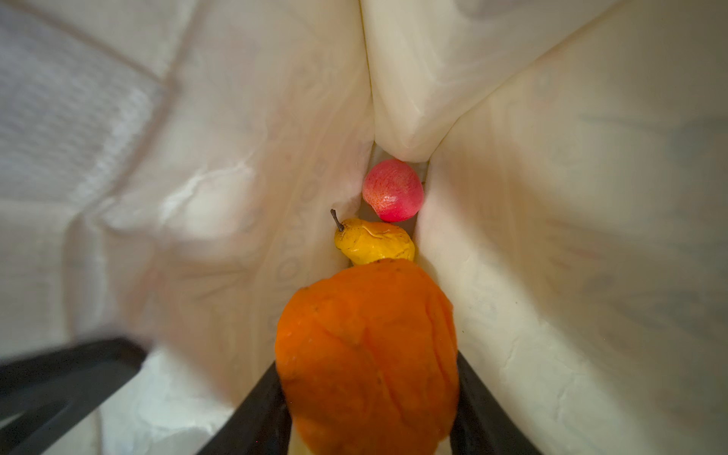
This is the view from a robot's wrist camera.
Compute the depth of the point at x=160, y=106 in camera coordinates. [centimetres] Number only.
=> 5.6
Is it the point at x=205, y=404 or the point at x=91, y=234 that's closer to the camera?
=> point at x=91, y=234
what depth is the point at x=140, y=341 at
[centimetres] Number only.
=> 8.5
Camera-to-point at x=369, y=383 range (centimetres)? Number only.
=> 6.7
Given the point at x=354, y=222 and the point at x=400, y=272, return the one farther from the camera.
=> point at x=354, y=222
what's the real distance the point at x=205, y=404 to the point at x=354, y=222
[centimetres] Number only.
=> 17.0
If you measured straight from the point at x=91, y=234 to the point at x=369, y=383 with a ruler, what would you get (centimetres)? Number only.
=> 8.3
